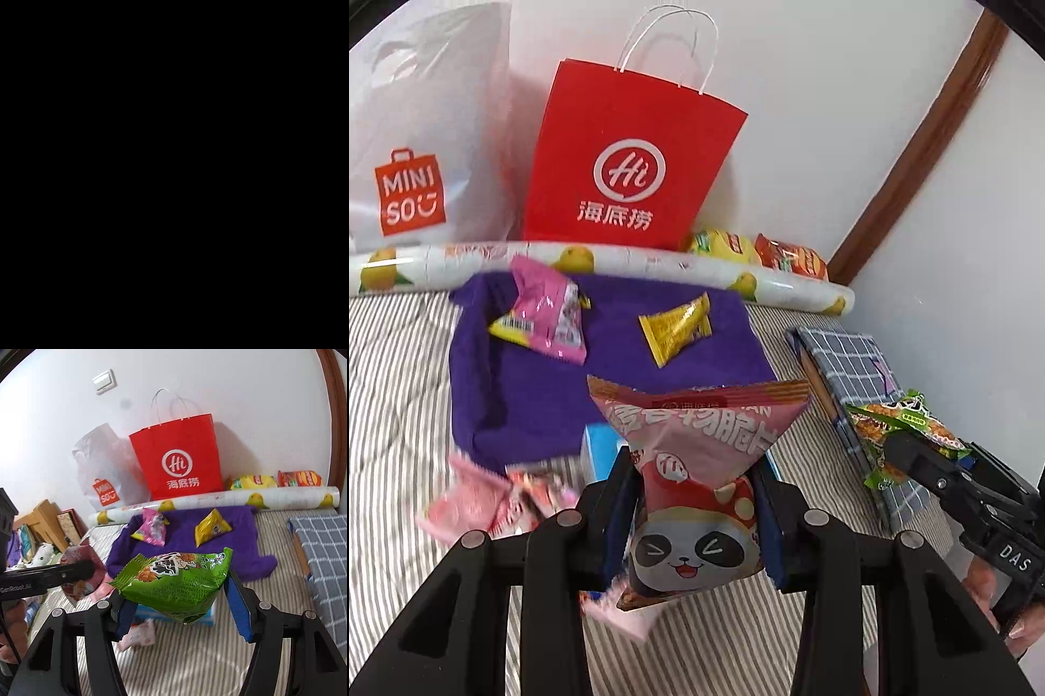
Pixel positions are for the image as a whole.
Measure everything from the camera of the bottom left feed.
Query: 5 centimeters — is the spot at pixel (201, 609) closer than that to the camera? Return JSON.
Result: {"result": false}
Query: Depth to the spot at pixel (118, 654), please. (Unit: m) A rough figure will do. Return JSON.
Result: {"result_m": 0.22}
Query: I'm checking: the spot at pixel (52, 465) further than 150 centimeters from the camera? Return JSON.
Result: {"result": false}
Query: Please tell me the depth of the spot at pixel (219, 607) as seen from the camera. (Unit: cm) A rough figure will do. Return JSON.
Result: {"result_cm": 25}
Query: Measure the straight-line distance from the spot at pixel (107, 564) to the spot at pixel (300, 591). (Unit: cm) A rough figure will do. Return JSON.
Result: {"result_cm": 41}
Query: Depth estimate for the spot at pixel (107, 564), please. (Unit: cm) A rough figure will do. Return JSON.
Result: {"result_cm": 36}
